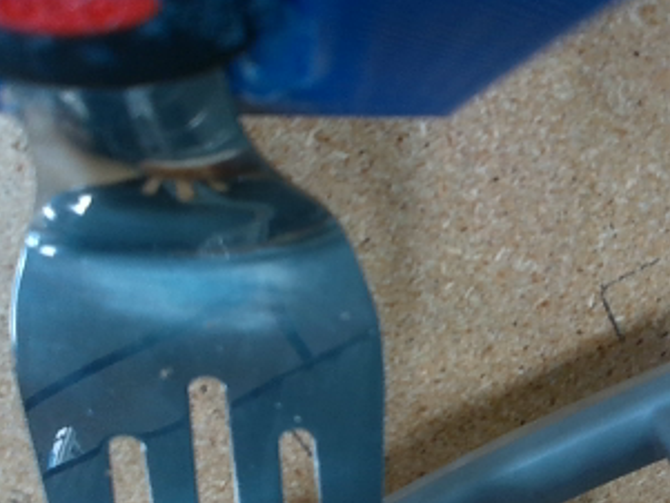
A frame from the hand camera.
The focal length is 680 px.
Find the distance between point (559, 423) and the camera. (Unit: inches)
6 inches.
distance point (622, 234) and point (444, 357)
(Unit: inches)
2 inches.
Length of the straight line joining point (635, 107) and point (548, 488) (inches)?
3 inches.
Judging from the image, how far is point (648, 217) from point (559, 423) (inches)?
2 inches.
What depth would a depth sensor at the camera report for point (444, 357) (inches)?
7 inches.
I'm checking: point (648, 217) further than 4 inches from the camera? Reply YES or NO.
YES.
